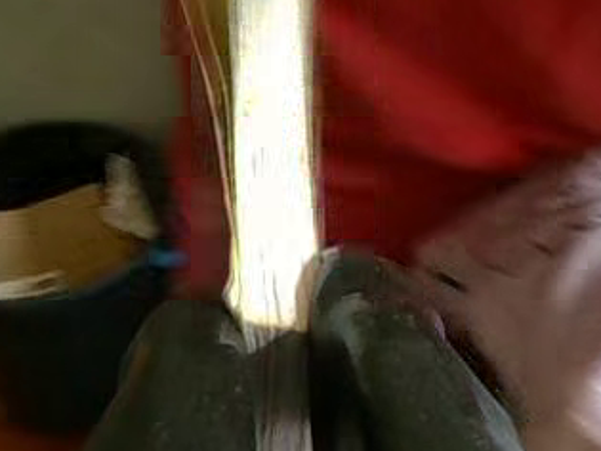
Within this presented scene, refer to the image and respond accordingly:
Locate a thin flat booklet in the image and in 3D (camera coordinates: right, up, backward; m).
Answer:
[268,58], at (-0.005, 0.022, -0.103)

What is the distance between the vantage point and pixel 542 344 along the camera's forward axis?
1.363 feet

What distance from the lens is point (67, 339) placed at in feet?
2.617

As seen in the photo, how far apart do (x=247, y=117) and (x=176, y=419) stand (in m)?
0.049

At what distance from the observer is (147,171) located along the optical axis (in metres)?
0.862

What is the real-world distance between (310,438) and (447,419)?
0.033m

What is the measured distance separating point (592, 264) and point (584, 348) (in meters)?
0.056

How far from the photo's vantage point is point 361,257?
0.308 feet

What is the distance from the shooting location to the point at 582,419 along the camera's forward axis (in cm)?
37.9

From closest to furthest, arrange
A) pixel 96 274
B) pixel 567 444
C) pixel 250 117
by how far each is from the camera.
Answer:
1. pixel 250 117
2. pixel 567 444
3. pixel 96 274

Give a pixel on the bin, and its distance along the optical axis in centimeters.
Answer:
(35, 260), 90.7 centimeters

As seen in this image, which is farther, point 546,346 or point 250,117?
point 546,346

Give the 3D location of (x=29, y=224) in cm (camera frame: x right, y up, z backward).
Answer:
(-33.3, 0.1, -90.2)

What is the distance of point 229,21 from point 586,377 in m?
0.346

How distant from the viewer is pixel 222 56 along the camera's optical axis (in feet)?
0.335

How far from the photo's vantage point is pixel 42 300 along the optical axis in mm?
754

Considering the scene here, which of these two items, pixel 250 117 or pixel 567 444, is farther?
pixel 567 444

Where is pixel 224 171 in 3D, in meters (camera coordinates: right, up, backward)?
(-0.011, 0.007, -0.102)

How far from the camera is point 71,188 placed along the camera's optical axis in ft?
3.060
